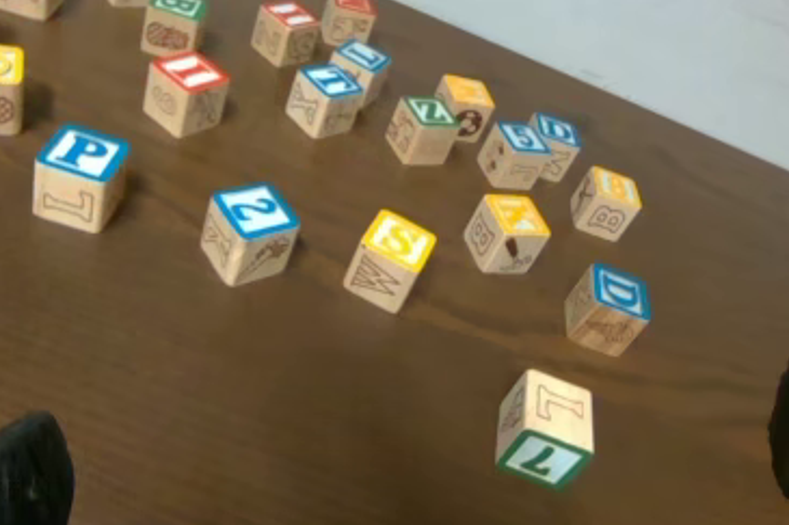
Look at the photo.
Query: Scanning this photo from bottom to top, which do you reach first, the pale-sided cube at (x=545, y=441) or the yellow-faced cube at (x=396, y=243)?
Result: the pale-sided cube
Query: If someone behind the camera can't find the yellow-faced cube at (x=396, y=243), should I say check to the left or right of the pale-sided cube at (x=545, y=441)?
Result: left
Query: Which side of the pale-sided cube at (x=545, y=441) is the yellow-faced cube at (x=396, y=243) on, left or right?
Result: left
